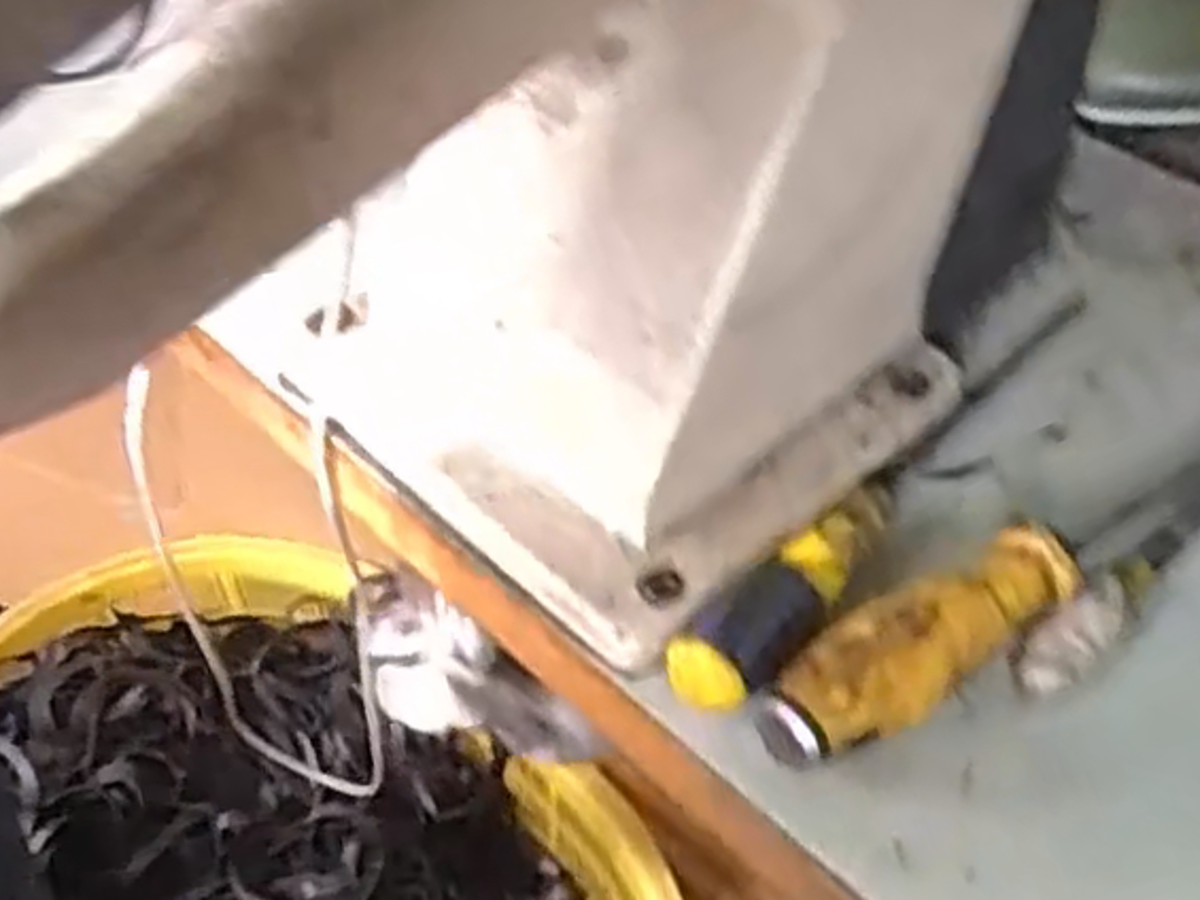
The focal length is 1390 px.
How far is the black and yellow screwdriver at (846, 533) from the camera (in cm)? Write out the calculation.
Edges: (666, 674), (1082, 308)
Real size across the line of sight ≈ 18.9 cm
Size in pixels = √((1082 - 666)² + (674 - 308)²) = 554 px
Depth = focal length × real size / size in pixels = 1390 × 18.9 / 554 = 47.4 cm
